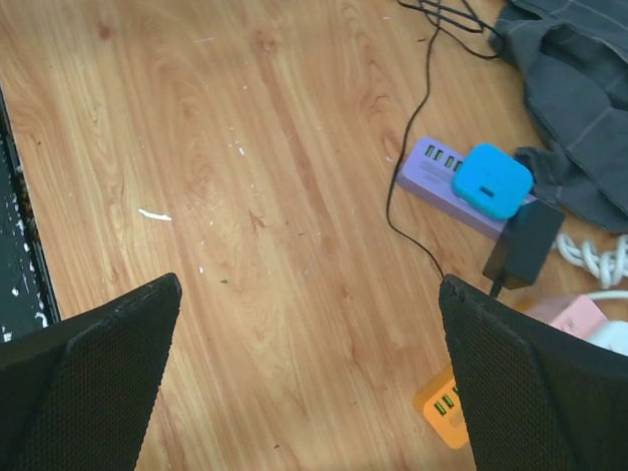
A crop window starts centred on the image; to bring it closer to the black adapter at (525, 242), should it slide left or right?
Right.
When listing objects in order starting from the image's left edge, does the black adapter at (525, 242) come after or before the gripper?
After.
